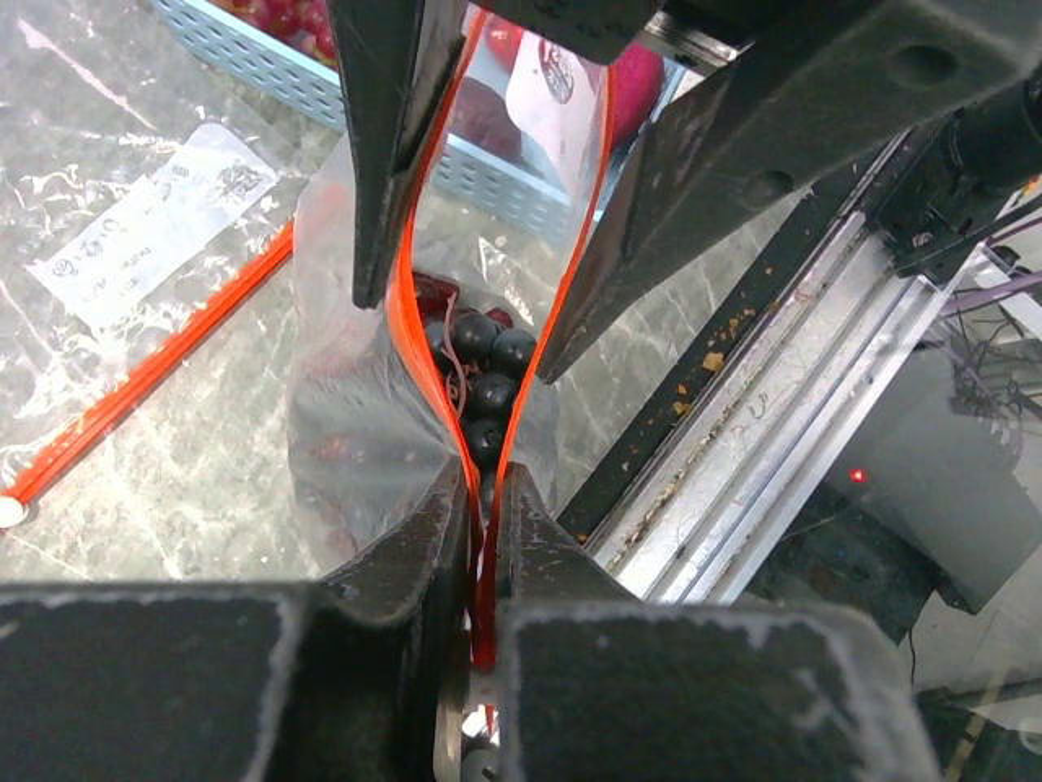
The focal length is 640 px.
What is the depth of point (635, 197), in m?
0.13
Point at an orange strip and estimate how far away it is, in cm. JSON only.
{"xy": [85, 432], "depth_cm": 34.8}
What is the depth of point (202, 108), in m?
0.38
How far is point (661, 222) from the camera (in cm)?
11.9
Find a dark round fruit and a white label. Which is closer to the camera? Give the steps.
Dark round fruit: pixel (512, 351), depth ≈ 24.4 cm
White label: pixel (212, 180), depth ≈ 37.5 cm
Compare the depths: 24.4 < 37.5
Answer: dark round fruit
